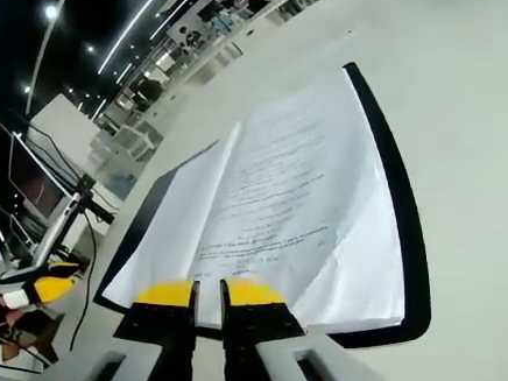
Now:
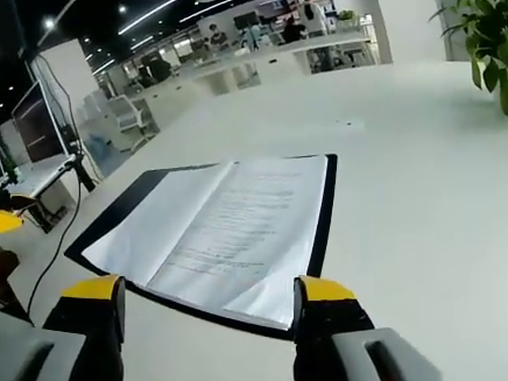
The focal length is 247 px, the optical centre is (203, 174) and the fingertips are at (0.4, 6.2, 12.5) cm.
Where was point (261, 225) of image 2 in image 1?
[299, 176]
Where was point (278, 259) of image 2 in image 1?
[346, 208]
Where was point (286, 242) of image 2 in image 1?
[346, 180]
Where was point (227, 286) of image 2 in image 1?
[281, 281]
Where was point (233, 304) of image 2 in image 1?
[301, 309]
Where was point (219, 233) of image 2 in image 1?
[247, 210]
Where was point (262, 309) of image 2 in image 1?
[349, 303]
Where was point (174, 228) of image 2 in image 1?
[192, 228]
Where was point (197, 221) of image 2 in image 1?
[216, 207]
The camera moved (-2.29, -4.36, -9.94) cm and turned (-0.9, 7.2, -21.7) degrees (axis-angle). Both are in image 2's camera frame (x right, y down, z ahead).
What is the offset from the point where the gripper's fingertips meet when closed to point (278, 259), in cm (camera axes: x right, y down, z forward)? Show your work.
Match in image 1: (346, 208)
Lens distortion: significant, but it mostly cancels in the depth
Corrected for the turn = (346, 208) rotated by (0.9, -7.2, 21.7) degrees = (287, 244)
Disparity in y = 244 - 259 = -15 px
Pixels from centre = 244 - 174 = 70 px
Depth = (focal length * move down - pixels from centre * move ahead) / disparity = (247 * (-4.36) - 70 * (-9.94)) / (-15) = (-1076.92 - (-695.8)) / (-15) = -381.12 / (-15) = 25.4 cm
Right of the camera: about 8.3 cm
Down from the camera: about 9.4 cm
From the fingertips = (right, down, depth) - fingertips = (8.3, 9.4, 25.4) - (0.4, 6.2, 12.5) = (7.9, 3.2, 12.9) cm
Between the fingers? no
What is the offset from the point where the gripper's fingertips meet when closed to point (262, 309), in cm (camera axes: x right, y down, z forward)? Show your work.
Match in image 1: (349, 303)
Lens distortion: too large to triangulate
Depth by eye: about 20.0 cm
Right of the camera: about 5.5 cm
Down from the camera: about 12.5 cm
From the fingertips = (right, down, depth) - fingertips = (5.5, 12.5, 20.0) - (0.4, 6.2, 12.5) = (5.1, 6.3, 7.5) cm
Between the fingers? no
